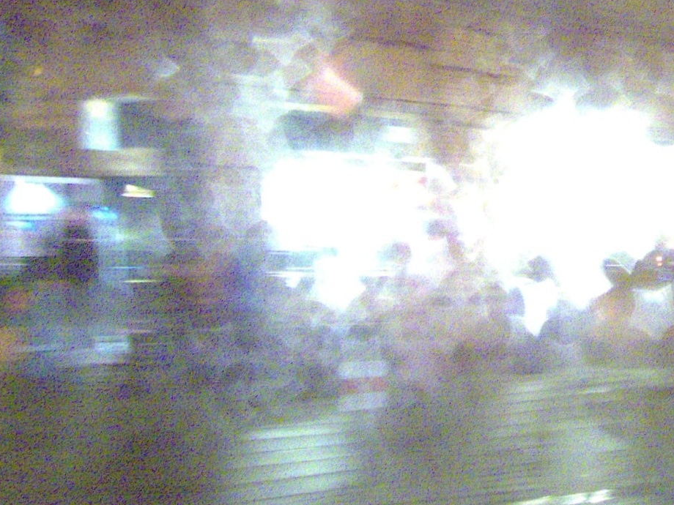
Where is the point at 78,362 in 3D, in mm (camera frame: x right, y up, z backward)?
(-2771, -1169, -8696)

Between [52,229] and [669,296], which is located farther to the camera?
[669,296]

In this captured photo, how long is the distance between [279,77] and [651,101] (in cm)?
563

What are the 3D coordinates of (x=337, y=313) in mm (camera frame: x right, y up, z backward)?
(30, -712, -8965)

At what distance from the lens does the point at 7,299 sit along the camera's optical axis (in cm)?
918

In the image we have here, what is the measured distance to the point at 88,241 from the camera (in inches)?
341

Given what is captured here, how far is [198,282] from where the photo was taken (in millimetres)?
8690

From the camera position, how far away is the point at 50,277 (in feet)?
27.9

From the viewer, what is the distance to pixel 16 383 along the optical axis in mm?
7836

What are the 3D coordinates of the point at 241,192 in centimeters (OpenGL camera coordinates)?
(-106, 67, -874)

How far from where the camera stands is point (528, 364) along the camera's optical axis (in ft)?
17.6

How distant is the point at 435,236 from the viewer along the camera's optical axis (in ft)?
30.6

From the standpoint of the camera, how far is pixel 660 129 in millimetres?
10314

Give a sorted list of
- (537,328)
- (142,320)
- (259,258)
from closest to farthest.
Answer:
(537,328) < (259,258) < (142,320)

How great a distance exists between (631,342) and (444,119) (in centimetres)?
411

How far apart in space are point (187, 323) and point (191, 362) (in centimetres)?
44

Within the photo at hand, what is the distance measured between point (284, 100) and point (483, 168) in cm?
273

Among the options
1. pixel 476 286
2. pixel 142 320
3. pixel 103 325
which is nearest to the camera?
pixel 142 320

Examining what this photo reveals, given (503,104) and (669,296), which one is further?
(669,296)

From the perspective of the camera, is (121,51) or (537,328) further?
(121,51)

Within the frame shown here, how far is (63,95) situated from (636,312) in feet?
27.1

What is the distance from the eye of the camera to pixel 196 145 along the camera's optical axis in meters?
8.68

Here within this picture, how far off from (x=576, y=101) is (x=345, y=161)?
413 cm
